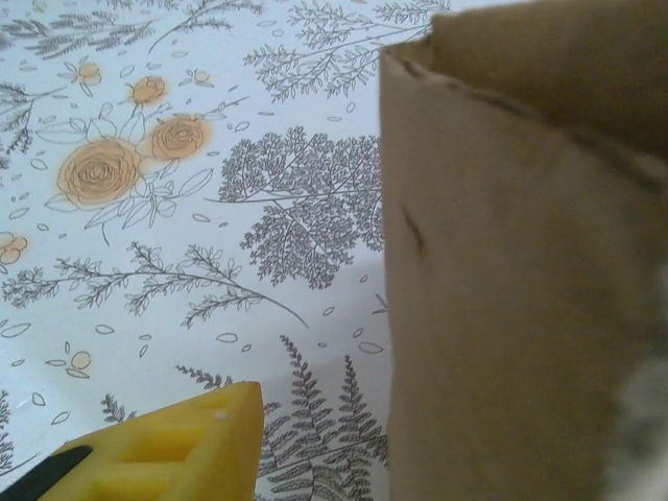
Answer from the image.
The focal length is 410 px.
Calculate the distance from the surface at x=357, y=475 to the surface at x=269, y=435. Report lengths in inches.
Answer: Roughly 1.4 in in a straight line.
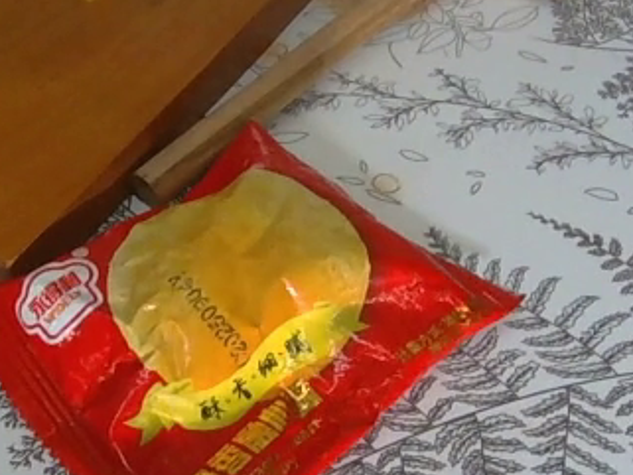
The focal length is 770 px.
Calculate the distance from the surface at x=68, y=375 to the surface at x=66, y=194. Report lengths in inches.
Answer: Roughly 1.9 in in a straight line.
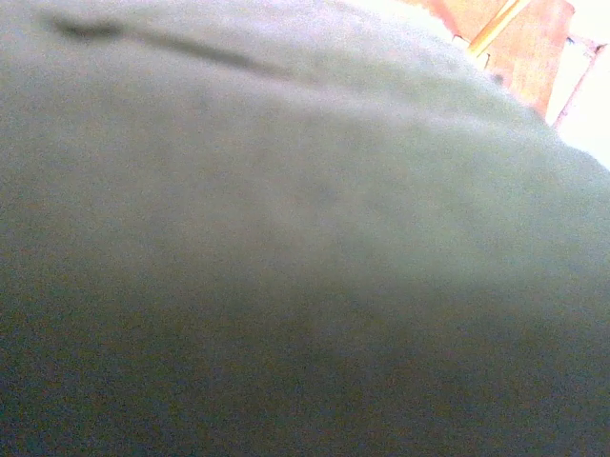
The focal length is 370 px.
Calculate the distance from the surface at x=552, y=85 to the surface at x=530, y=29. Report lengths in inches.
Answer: Roughly 1.7 in in a straight line.
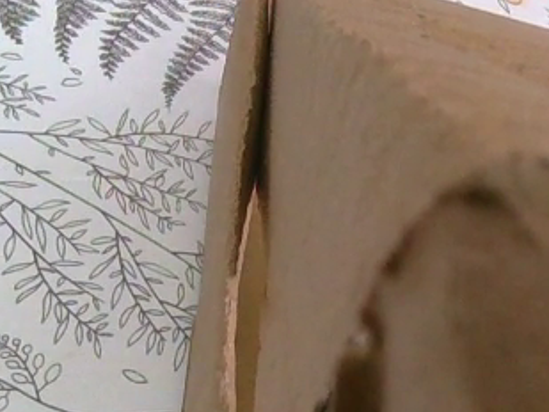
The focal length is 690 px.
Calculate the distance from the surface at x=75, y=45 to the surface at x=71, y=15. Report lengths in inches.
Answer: Roughly 0.5 in in a straight line.
